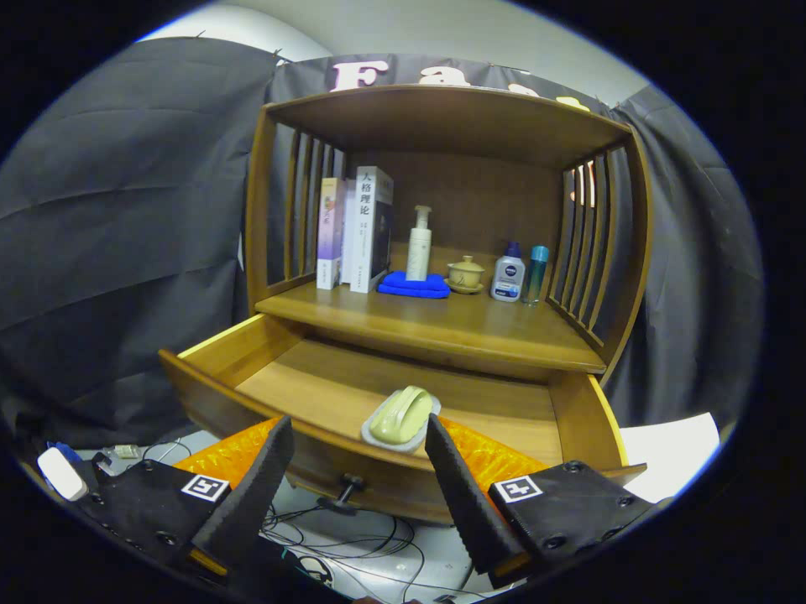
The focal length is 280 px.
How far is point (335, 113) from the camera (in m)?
0.339
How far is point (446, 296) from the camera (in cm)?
51.6
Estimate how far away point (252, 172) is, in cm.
33.2
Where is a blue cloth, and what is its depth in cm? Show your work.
Location: (432, 288)
Opposite edges: (382, 281), (449, 288)
Apparent size = sqrt((449 - 382)^2 + (288 - 281)^2) = 67 px
Actual size: about 12.5 cm
Distance = focal length * actual size / apparent size = 280 * 12.5 / 67 = 52.2 cm
